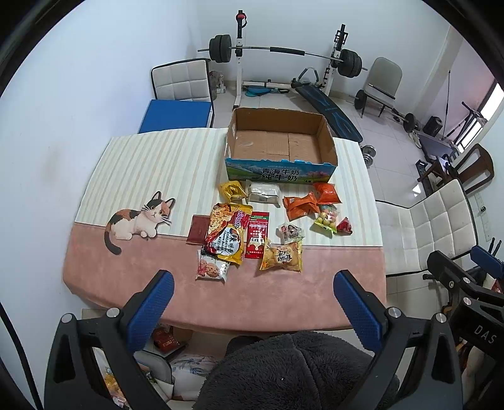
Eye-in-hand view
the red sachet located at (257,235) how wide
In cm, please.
6.0 cm

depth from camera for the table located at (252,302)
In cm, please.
48.7 cm

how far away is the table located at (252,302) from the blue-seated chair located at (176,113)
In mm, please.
1154 mm

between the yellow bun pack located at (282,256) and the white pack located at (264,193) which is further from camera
the white pack

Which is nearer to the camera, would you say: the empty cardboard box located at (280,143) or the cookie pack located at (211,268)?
the cookie pack

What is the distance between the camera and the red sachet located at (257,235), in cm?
56.4 cm

